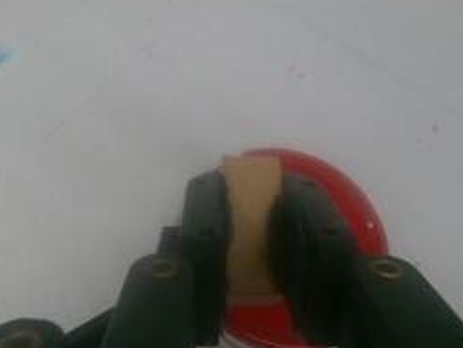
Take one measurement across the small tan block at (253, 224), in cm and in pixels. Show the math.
True span ≈ 3.8 cm
Edges: (250, 154), (257, 305)
Apparent span = √((257 - 250)² + (305 - 154)²) = 151 px
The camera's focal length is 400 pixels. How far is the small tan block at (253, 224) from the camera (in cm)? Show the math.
Distance = focal length × true span / apparent span = 400 × 3.8 / 151 = 10.1 cm
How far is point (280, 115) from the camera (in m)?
0.18
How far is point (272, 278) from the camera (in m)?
0.09
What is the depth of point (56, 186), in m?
0.16
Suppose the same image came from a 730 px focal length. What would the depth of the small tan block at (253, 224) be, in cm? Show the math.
Distance = focal length × true span / apparent span = 730 × 3.8 / 151 = 18.4 cm
